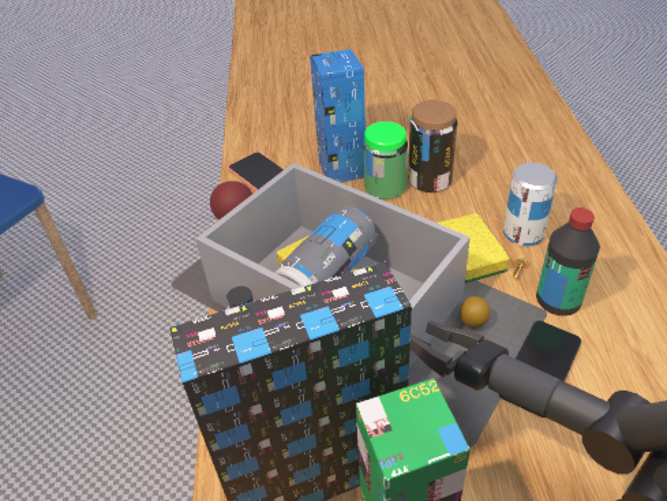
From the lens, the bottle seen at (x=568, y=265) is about 31.3 in away.
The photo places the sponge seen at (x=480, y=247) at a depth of 36.5 in.
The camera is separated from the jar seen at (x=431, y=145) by 39.3 in.
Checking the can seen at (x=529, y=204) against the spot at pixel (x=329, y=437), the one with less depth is the spot at pixel (x=329, y=437).
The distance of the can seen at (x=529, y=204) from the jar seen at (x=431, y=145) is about 7.6 in.
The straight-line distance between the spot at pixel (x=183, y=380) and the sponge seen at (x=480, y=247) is 22.1 in.
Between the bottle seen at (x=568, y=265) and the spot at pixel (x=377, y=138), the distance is 14.6 in.
